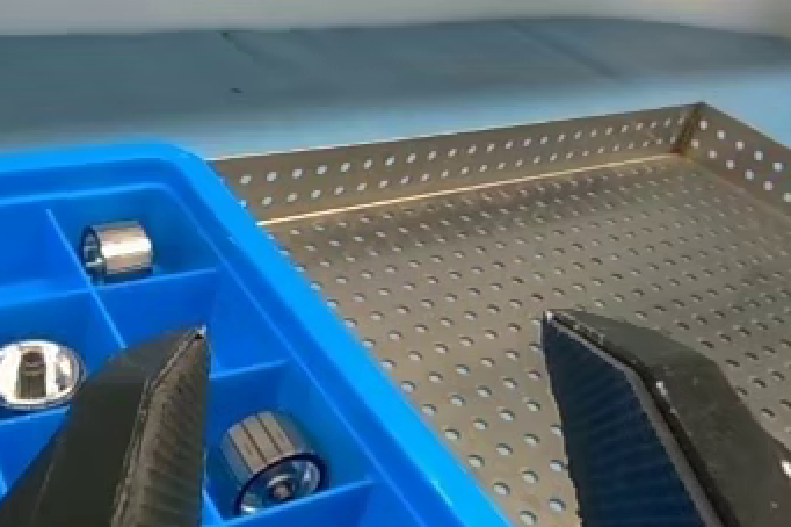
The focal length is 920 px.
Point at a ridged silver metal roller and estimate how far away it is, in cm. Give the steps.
Location: (272, 463)
Endpoints: (225, 472), (309, 446)
Apparent span = √((309 - 225)² + (472 - 446)²) = 88 px
True span ≈ 2.8 cm
Depth = focal length × true span / apparent span = 920 × 2.8 / 88 = 29.3 cm
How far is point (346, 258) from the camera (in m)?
0.47
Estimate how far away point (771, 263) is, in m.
0.53
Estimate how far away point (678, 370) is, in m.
0.08
